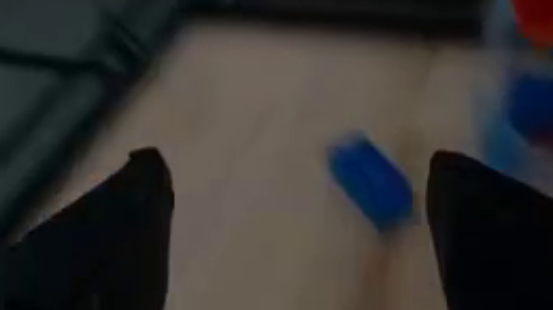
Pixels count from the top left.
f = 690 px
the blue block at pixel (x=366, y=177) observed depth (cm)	46.1
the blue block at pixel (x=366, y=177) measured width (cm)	3.6
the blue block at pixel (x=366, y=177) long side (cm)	6.9
